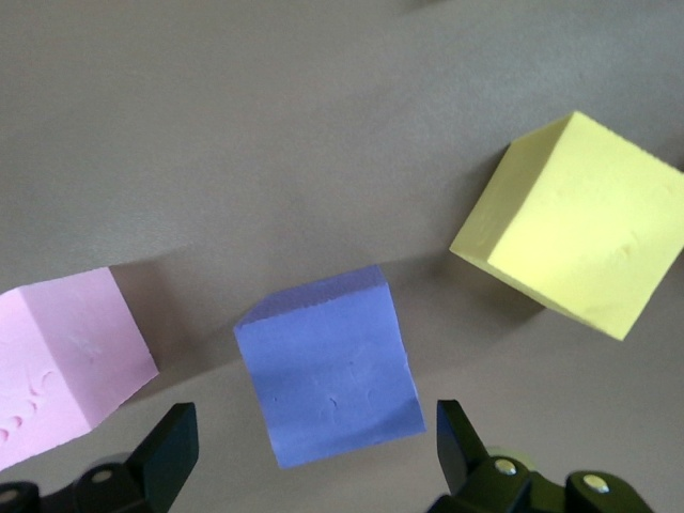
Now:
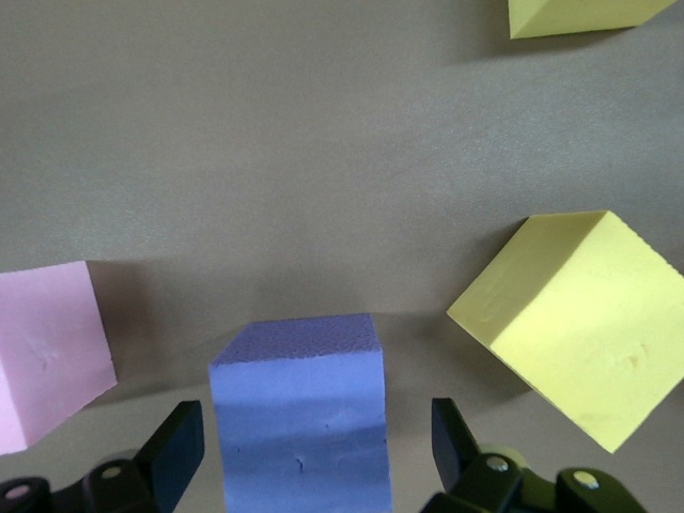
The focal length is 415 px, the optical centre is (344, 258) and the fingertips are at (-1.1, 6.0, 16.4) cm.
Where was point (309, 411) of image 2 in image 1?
[332, 352]
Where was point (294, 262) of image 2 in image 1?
[297, 230]
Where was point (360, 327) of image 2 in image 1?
[368, 275]
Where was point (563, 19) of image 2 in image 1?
out of view
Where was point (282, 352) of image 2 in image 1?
[298, 304]
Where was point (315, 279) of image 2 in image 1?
[320, 242]
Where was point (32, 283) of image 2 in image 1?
[65, 290]
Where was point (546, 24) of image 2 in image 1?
out of view
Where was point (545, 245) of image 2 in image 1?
[526, 160]
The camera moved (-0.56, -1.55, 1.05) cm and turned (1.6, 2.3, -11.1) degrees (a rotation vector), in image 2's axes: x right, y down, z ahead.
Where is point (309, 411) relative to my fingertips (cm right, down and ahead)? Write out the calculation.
In image 1: (332, 352)
Lens distortion: small
Without the rotation = (332, 352) rotated by (-1.6, -2.3, 11.1) degrees = (296, 359)
Shift in y = 359 − 411 = -52 px
Pixels from centre = 359 − 258 = 101 px
Depth = (focal length × move down − pixels from centre × move ahead) / shift = (415 × (-1.55) − 101 × 1.05) / (-52) = (-643.25 − 106.05) / (-52) = -749.3 / (-52) = 14.4 cm
Right of the camera = (x − centre x) × depth / focal length = (309 − 344) × 14.4 / 415 = -1.2 cm
Down from the camera = (y − centre y) × depth / focal length = (411 − 258) × 14.4 / 415 = 5.3 cm
From the fingertips = (right, down, depth) − fingertips = (-1.2, 5.3, 14.4) − (-1.1, 6.0, 16.4) = (-0.1, -0.7, -2.0) cm
If I closed now, would that point be between the fingertips? yes
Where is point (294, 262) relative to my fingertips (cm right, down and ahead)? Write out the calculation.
In image 1: (297, 230)
Lens distortion: small
Without the rotation = (297, 230) rotated by (-1.6, -2.3, 11.1) degrees = (285, 231)
Shift in y = 231 − 262 = -31 px
Pixels from centre = 231 − 258 = -27 px
Depth = (focal length × move down − pixels from centre × move ahead) / shift = (415 × (-1.55) − (-27) × 1.05) / (-31) = (-643.25 − (-28.35)) / (-31) = -614.9 / (-31) = 19.8 cm
Right of the camera = (x − centre x) × depth / focal length = (294 − 344) × 19.8 / 415 = -2.4 cm
Down from the camera = (y − centre y) × depth / focal length = (262 − 258) × 19.8 / 415 = 0.2 cm
From the fingertips = (right, down, depth) − fingertips = (-2.4, 0.2, 19.8) − (-1.1, 6.0, 16.4) = (-1.3, -5.8, 3.4) cm
If I closed now, would that point be between the fingertips? no
